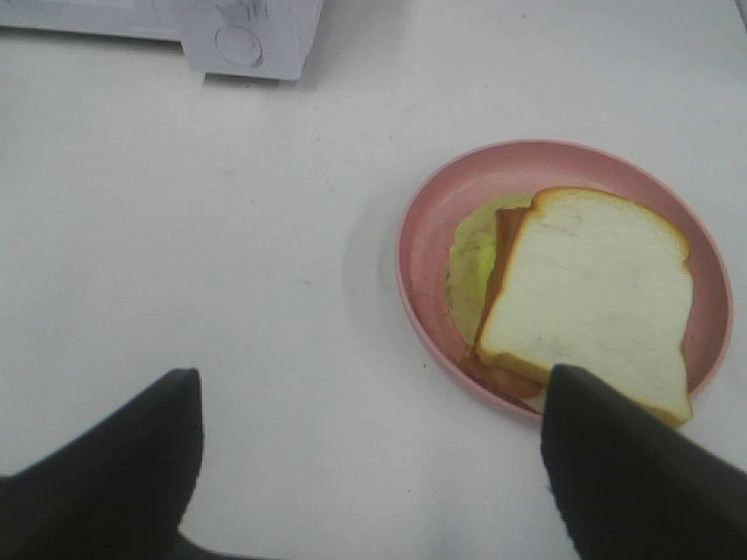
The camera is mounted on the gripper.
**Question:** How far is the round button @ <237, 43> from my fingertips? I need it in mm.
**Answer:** The round button @ <237, 43> is 399 mm away.

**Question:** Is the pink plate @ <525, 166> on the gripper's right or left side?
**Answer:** From what I can see, right.

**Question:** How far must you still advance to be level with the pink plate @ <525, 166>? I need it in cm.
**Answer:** That'd be 32.2 cm.

